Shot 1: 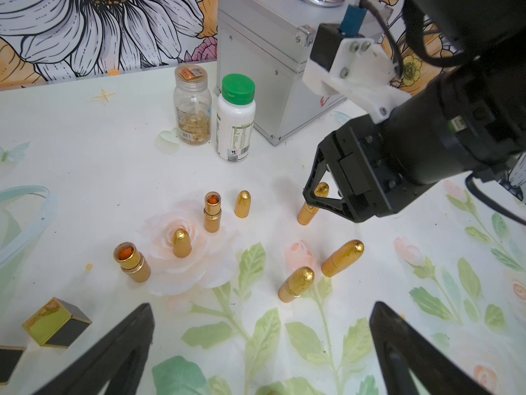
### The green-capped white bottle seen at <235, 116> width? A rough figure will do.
48 mm.

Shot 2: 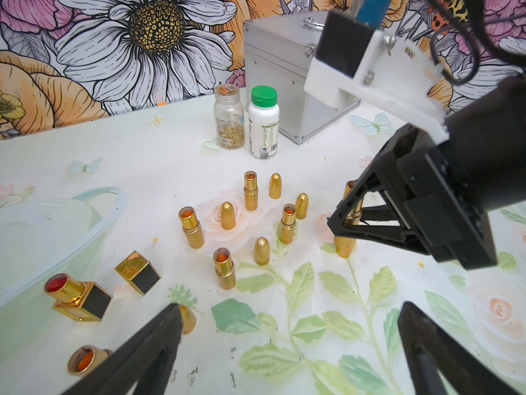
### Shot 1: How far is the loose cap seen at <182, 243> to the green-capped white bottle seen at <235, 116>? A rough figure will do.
154 mm.

